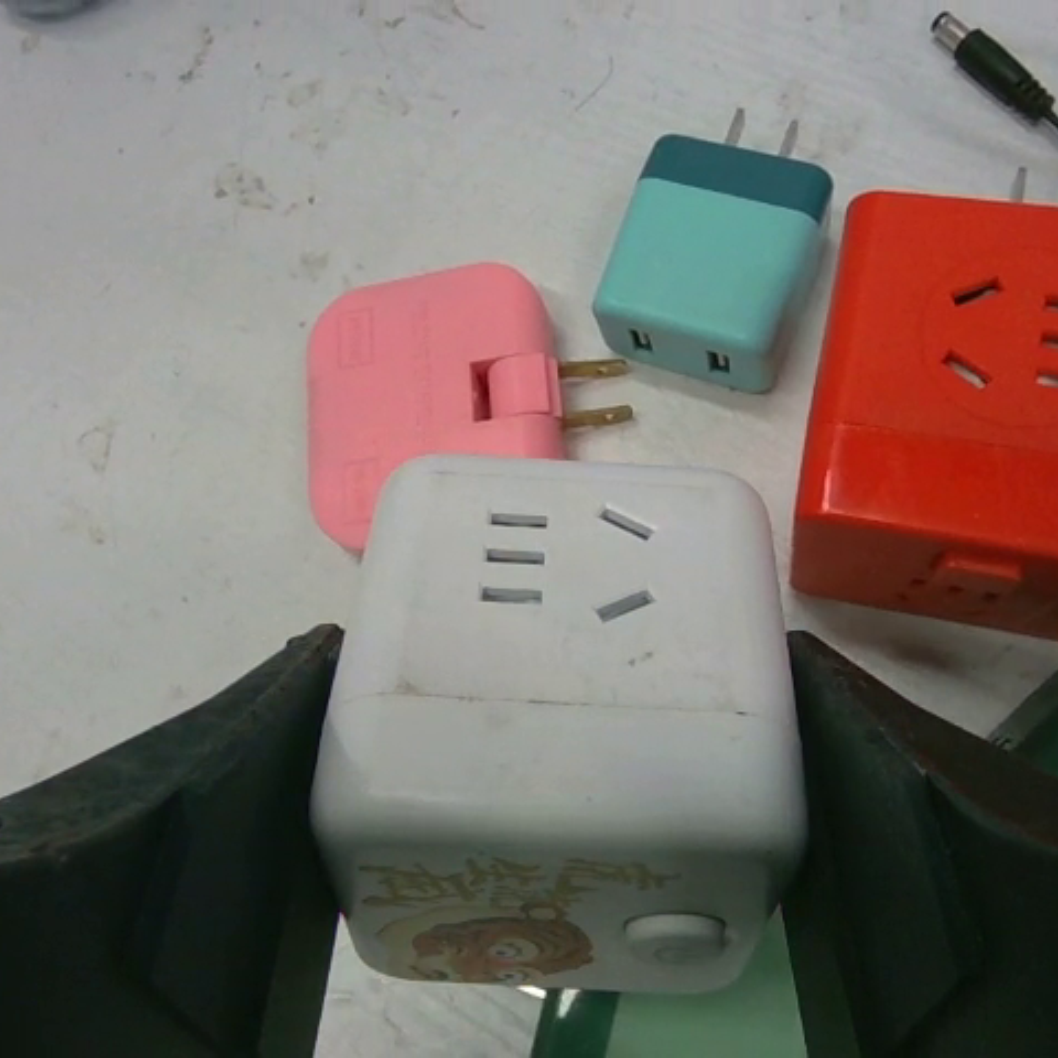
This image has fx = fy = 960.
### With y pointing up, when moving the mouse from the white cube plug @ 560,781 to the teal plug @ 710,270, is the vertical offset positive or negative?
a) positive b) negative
a) positive

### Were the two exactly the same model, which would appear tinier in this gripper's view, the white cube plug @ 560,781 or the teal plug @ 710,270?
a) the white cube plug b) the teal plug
b) the teal plug

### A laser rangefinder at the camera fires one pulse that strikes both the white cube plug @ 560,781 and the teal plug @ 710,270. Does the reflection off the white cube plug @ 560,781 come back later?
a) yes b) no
b) no

